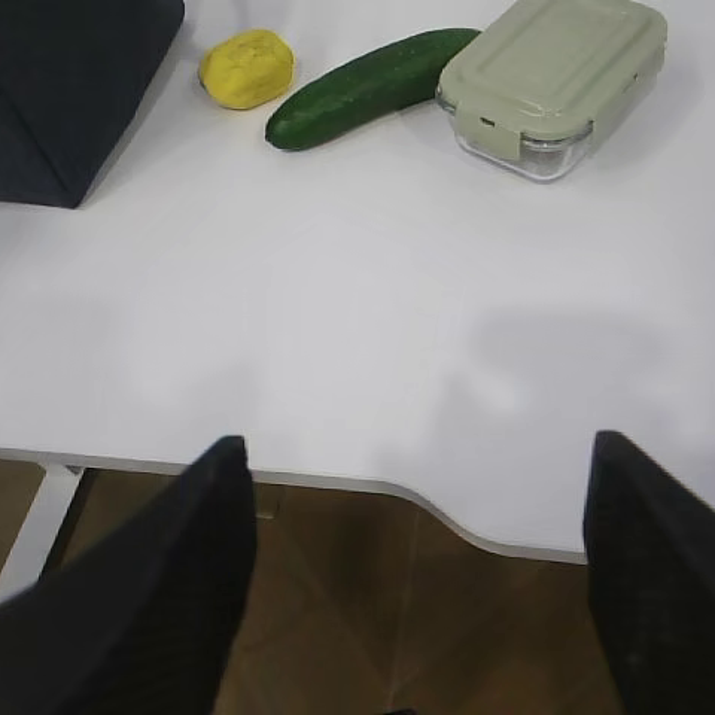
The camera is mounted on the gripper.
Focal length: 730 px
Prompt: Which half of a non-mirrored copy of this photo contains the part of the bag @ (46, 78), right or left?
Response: left

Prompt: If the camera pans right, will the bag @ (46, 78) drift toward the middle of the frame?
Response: no

